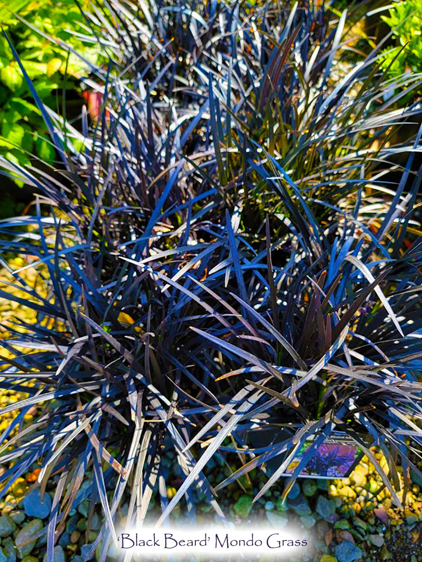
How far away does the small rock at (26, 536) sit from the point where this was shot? 63.9cm.
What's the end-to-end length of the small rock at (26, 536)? 3.8cm.
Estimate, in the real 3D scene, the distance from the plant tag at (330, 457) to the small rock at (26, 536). 29.2cm.
